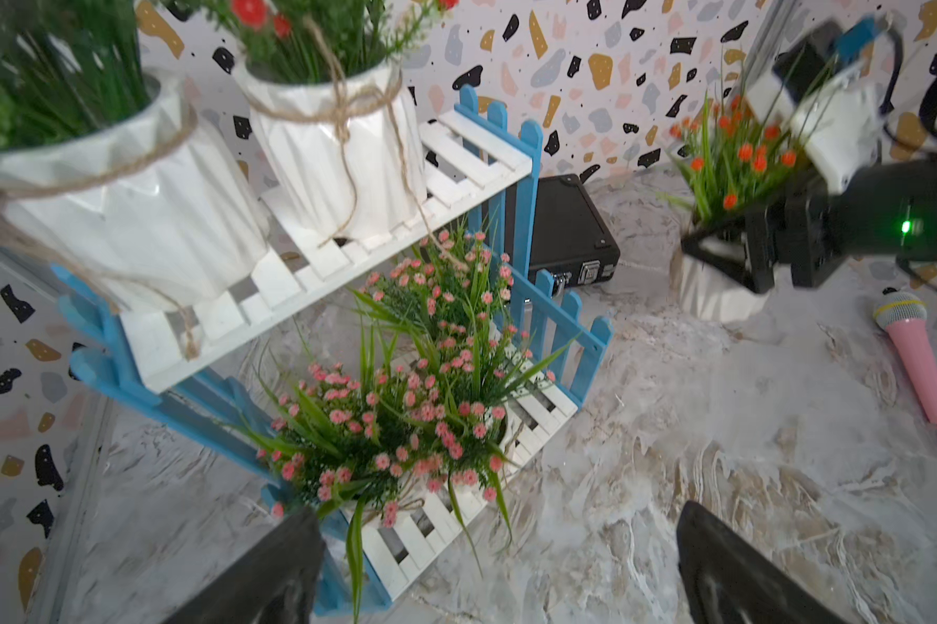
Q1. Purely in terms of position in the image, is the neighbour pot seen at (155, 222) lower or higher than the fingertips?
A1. In the image, the neighbour pot seen at (155, 222) appears higher than the fingertips.

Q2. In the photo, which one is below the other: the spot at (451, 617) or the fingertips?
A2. In the photo, the spot at (451, 617) is below the fingertips.

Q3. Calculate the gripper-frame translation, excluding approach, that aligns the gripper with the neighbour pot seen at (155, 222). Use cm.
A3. I'd say 15.5 centimetres left and 5.3 centimetres up.

